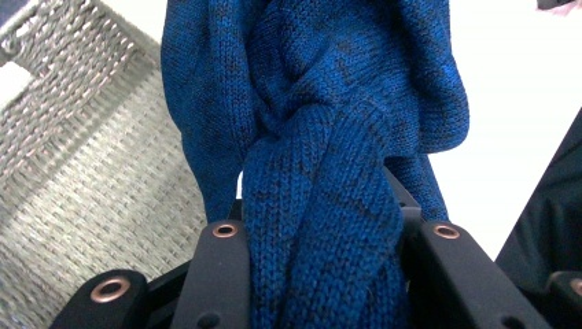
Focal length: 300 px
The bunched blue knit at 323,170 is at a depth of 8 centimetres.
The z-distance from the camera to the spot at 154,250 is 31 centimetres.
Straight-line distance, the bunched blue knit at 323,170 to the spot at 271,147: 2 centimetres.
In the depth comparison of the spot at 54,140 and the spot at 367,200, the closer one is the spot at 367,200.
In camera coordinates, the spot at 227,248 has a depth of 7 centimetres.
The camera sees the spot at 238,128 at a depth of 10 centimetres.
